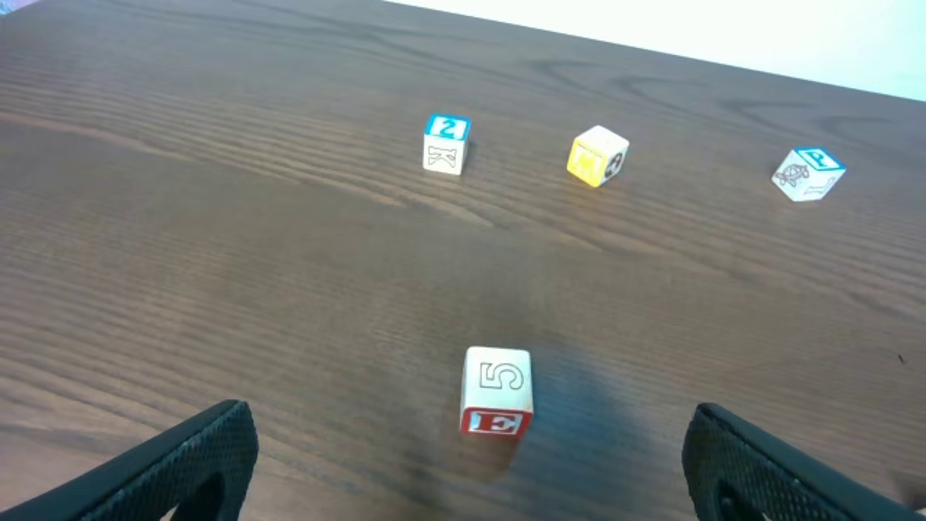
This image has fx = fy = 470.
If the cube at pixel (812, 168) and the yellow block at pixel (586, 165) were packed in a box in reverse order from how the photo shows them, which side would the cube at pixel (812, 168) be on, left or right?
left

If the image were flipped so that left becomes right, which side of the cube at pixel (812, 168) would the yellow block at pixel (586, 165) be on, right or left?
right

